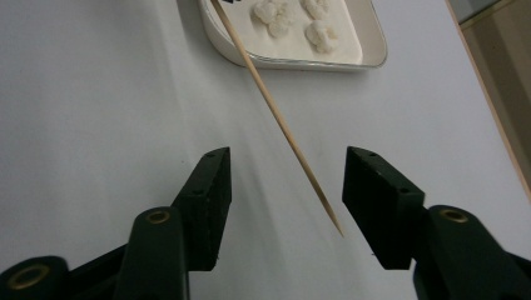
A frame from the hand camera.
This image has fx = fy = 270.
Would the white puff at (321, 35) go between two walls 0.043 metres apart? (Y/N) Y.
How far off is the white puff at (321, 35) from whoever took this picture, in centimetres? 18.0 centimetres.
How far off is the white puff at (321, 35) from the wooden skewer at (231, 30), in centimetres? 7.7 centimetres.
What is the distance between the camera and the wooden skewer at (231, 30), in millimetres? 128 millimetres.
